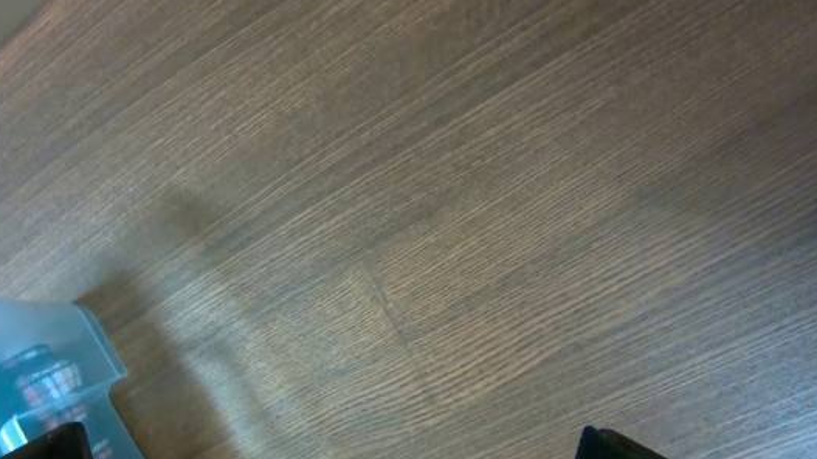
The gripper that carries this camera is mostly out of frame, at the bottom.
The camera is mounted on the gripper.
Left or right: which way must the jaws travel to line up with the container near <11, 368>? left
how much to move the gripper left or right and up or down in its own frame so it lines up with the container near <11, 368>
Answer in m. 0.196 metres to the left / 0.104 metres down
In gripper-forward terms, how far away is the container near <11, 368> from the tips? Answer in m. 0.166 metres
